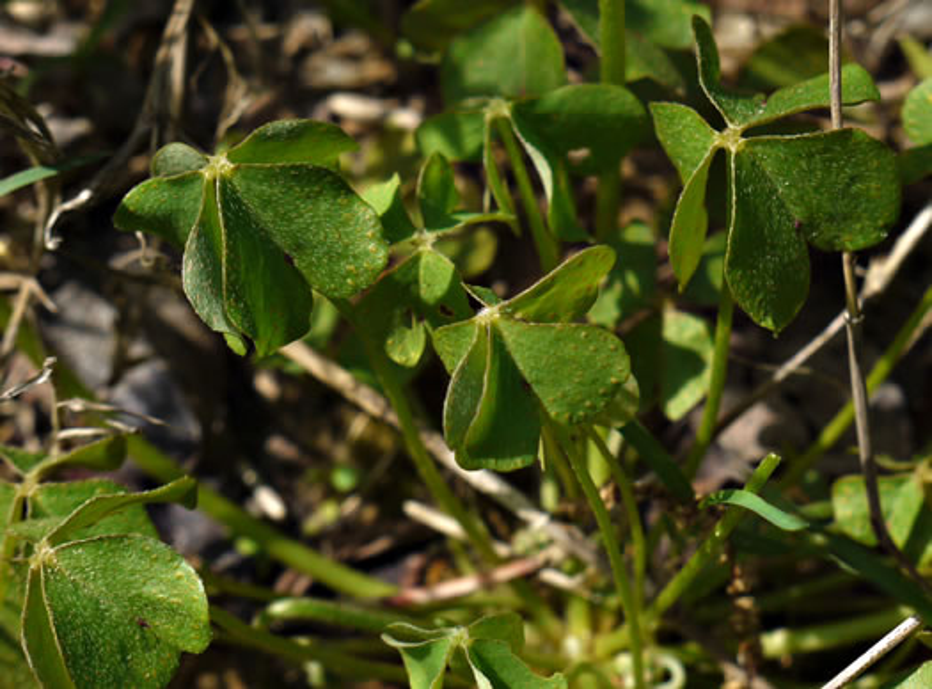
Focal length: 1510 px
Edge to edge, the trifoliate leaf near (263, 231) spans 1.8 centimetres.
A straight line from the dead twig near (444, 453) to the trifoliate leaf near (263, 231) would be 3.5 centimetres long.
